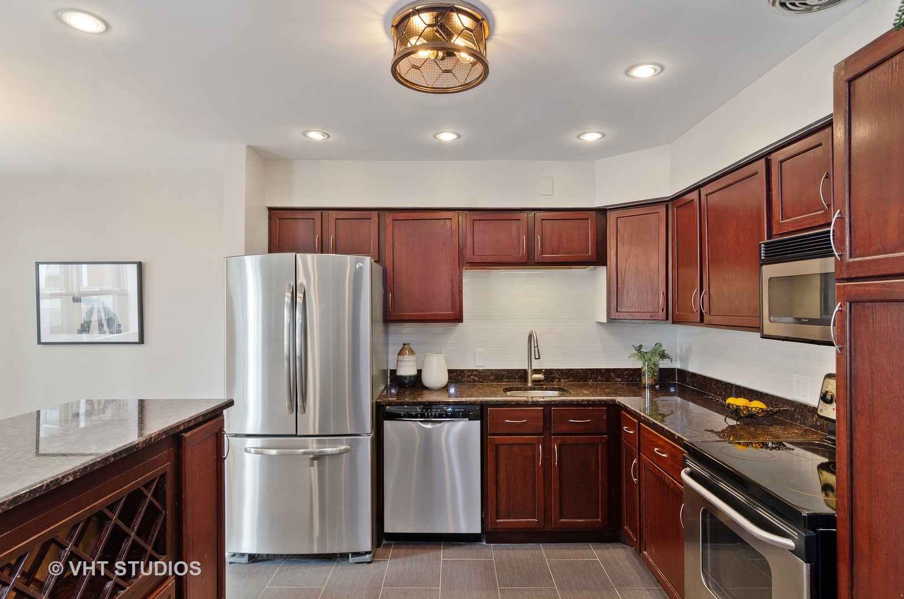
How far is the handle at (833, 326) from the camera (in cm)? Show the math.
Edges: (838, 302), (837, 352)
Actual size ≈ 13.0 cm
Size in the image = sqrt((838 - 837)^2 + (352 - 302)^2) = 50 px
Focal length ≈ 480 px
Distance from the camera = focal length * actual size / size in the image = 480 * 13.0 / 50 = 124.8 cm
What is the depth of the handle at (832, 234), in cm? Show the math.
Edges: (837, 209), (836, 259)
Actual size ≈ 13.0 cm
Size in the image = sqrt((837 - 836)^2 + (259 - 209)^2) = 50 px
Distance from the camera = focal length * actual size / size in the image = 480 * 13.0 / 50 = 124.8 cm
